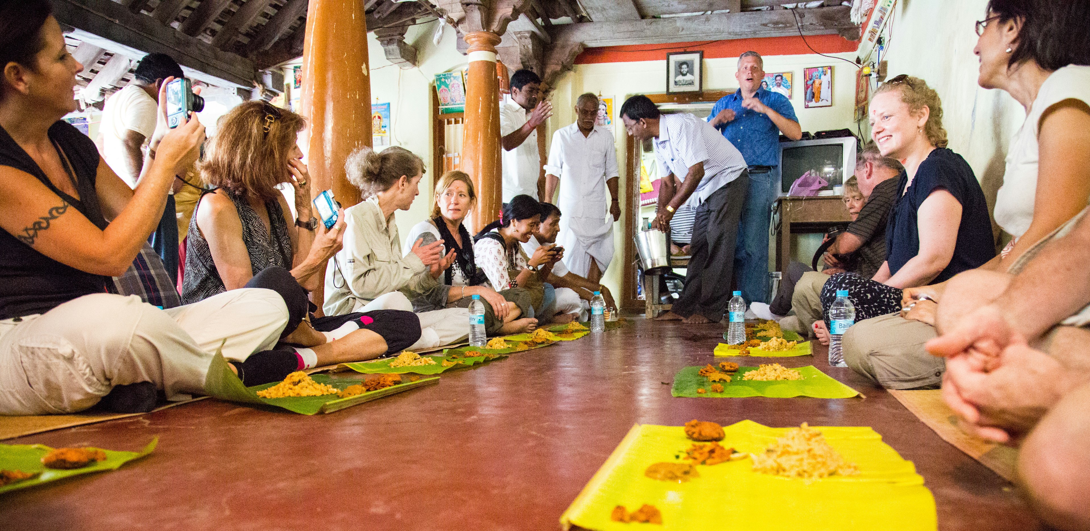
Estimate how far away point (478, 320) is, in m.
3.379
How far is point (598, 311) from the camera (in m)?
4.527
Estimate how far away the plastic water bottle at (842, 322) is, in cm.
245.5
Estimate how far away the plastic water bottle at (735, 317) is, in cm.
338.5
